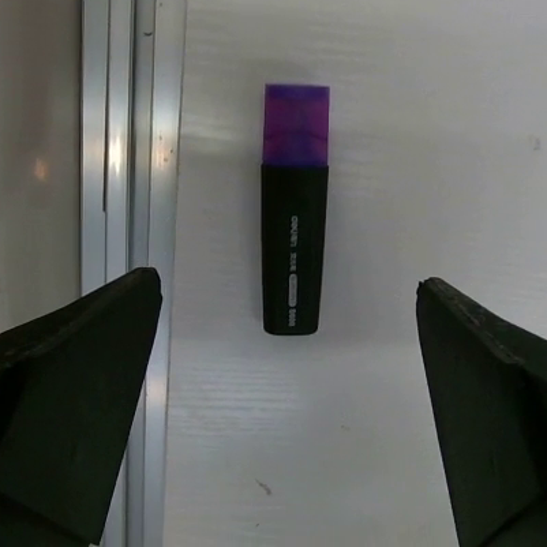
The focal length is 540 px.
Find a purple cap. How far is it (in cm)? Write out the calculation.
Pixel: (296, 126)
Edges: (295, 166), (297, 87)
Apparent size = sqrt((297 - 295)^2 + (166 - 87)^2) = 79 px
Physical size: about 3.1 cm
Distance = focal length * physical size / apparent size = 540 * 3.1 / 79 = 21.2 cm
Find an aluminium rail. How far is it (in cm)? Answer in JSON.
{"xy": [130, 97], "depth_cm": 22.0}
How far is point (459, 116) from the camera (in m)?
0.232
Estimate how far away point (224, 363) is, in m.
0.241
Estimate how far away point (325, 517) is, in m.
0.260
